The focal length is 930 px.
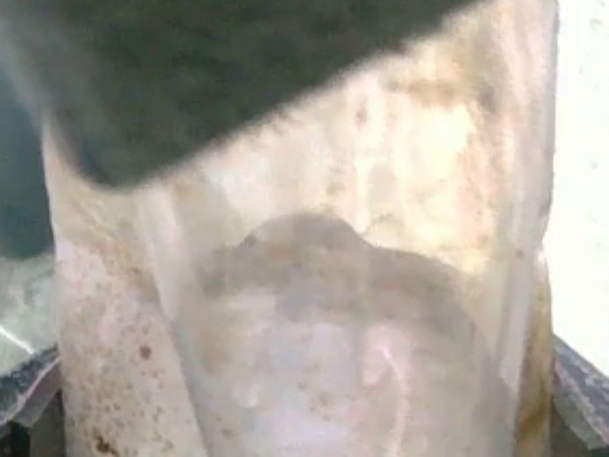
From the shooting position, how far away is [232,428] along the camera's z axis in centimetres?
8.9

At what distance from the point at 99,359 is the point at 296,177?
35 mm

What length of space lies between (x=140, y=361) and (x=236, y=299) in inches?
0.75

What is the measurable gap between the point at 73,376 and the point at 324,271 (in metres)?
0.037

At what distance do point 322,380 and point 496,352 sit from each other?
0.063ft

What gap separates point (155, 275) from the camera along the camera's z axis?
0.299 feet

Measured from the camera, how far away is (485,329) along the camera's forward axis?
92mm

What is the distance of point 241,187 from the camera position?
8.4cm

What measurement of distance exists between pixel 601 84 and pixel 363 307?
1.625ft

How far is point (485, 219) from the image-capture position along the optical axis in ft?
0.293

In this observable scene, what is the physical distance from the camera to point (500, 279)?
9.2cm

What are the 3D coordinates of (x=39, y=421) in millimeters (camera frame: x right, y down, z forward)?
(-27, 20, 97)

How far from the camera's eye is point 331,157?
8.4cm

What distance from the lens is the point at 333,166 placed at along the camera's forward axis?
84 mm

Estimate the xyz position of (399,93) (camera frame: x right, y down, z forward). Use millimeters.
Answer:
(9, -13, 86)

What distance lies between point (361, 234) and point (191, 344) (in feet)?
0.064

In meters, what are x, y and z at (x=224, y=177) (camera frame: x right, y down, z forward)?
(-0.007, -0.005, 0.084)

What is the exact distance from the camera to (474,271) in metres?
0.089
